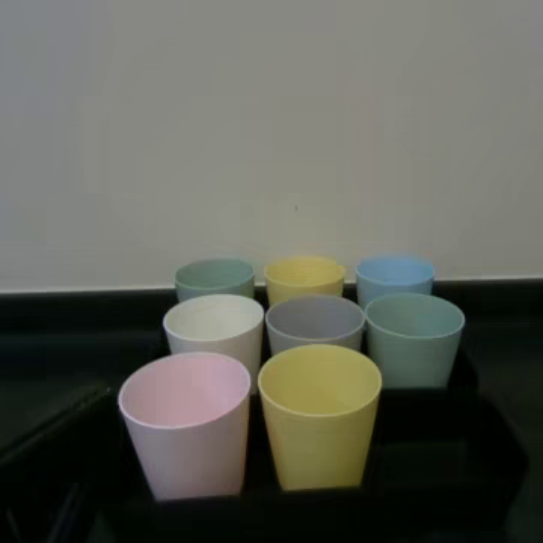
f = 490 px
> If the arm slides the grey cup near (314,319) to the right in the image, does that move it toward or away from the pink cup near (183,397)?
Away from.
> Suppose a bug flipped the camera feed horizontally. Would the yellow cup near (322,382) then show up to the left or right of the pink cup near (183,397)?
Left.
